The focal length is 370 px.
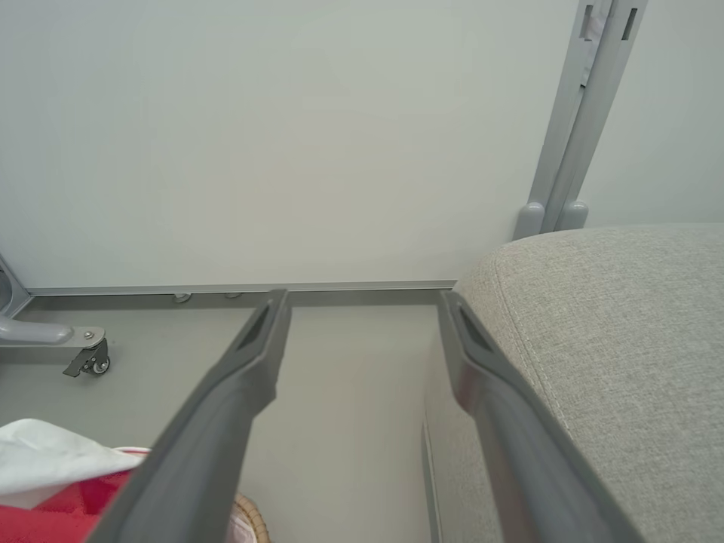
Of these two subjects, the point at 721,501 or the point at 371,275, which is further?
the point at 371,275

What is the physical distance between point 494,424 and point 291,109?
1.697 ft

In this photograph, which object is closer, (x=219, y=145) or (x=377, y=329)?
(x=219, y=145)

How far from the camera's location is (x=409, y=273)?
0.68 meters

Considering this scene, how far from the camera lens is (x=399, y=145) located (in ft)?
1.77

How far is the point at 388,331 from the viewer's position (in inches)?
27.39

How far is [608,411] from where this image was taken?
0.20 metres

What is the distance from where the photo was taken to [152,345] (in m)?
0.68

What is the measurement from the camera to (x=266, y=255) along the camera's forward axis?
0.65 metres

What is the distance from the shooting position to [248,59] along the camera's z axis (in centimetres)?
46.6

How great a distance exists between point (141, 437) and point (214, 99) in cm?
50.8

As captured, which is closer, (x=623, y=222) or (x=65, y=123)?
(x=65, y=123)

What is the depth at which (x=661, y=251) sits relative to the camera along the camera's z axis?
289 millimetres

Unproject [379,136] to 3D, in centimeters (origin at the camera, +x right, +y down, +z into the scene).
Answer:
(2.5, -19.3, 53.1)

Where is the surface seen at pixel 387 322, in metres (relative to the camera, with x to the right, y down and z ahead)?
(0.048, 0.098, 0.714)

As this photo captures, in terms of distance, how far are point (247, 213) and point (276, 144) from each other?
130 mm

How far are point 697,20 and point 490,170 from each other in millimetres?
298
